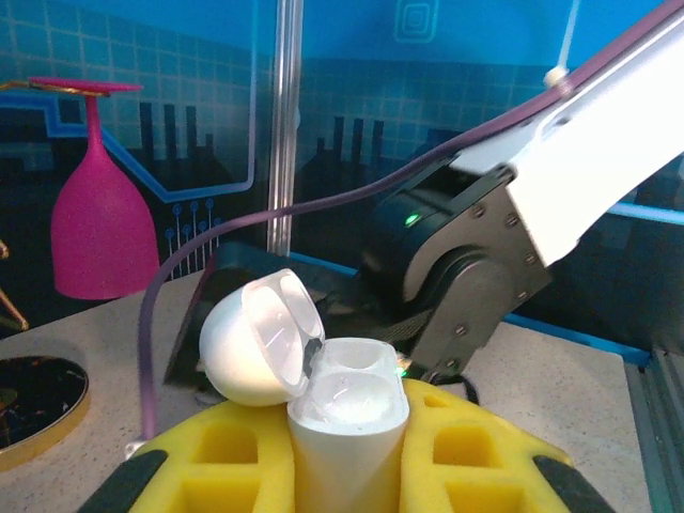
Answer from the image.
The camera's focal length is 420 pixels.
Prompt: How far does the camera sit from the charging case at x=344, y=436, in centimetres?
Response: roughly 6.2 centimetres

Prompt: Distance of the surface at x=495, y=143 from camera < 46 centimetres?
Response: yes

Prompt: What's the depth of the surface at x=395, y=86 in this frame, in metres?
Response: roughly 0.759 metres

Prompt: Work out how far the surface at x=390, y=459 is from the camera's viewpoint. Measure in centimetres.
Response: roughly 6.5 centimetres

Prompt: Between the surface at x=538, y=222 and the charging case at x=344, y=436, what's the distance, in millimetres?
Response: roughly 151 millimetres

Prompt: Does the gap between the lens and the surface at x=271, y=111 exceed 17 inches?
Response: yes

